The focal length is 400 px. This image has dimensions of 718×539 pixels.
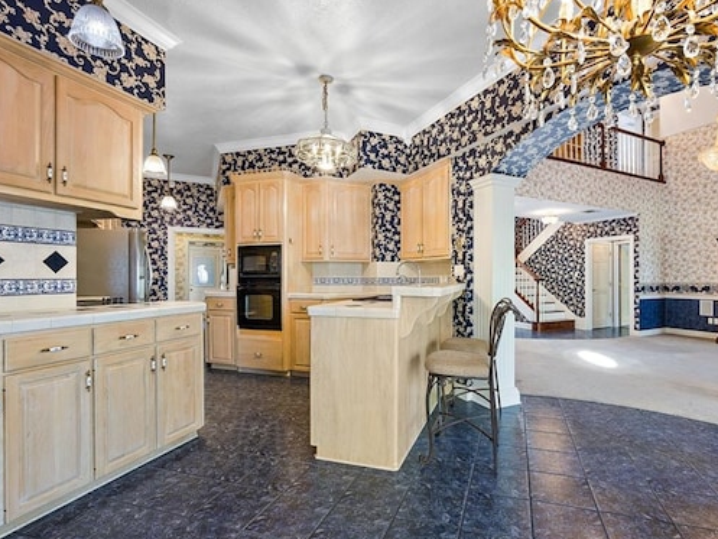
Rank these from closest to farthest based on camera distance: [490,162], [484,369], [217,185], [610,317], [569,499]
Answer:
[569,499]
[484,369]
[490,162]
[217,185]
[610,317]

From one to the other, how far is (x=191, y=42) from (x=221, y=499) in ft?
9.70

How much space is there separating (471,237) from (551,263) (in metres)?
6.46

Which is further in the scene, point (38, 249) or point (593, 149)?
point (593, 149)

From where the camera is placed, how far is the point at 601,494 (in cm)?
188

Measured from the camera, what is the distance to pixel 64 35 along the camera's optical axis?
2396mm

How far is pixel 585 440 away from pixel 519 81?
2.58 metres

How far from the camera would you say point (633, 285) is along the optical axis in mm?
7404

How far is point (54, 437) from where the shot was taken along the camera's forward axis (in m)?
1.97

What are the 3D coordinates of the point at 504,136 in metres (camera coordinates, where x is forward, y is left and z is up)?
(3.11, -1.19, 1.07)

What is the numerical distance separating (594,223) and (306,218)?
676cm

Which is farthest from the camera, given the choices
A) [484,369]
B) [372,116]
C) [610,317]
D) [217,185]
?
[610,317]

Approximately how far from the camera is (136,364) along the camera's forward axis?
7.76ft

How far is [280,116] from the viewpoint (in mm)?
4266

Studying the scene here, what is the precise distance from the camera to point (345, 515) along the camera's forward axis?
1.85 meters

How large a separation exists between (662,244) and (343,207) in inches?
272

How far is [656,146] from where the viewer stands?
754 cm

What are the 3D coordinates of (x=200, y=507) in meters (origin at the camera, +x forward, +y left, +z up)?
(1.98, 0.76, -1.16)

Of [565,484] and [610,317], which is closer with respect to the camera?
[565,484]

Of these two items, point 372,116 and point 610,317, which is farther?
point 610,317

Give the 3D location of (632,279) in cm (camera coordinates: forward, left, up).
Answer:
(744, -552, -20)

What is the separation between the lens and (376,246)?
494 centimetres

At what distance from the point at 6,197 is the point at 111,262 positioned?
2.56ft
